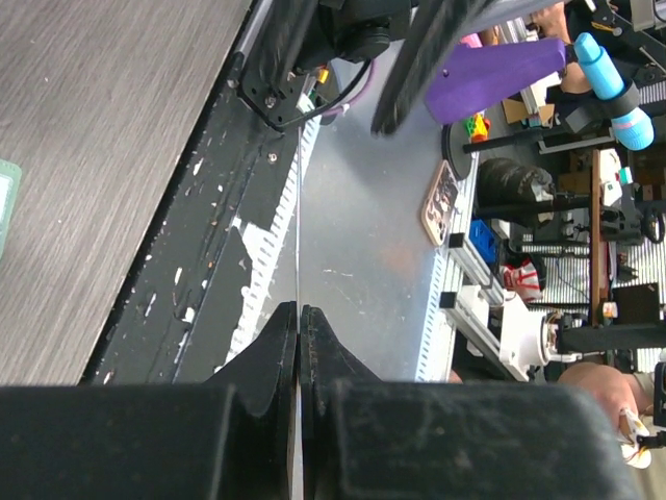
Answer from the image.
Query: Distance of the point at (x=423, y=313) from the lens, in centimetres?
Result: 70.6 cm.
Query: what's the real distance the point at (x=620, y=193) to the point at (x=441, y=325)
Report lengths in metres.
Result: Estimated: 2.871 m.
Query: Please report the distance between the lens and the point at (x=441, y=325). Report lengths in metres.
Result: 0.754 m.
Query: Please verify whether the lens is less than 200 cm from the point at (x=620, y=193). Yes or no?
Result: No
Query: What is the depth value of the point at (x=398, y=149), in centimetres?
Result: Roughly 67.6 cm.
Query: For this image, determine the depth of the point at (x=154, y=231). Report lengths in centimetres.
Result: That's 34.3 cm.
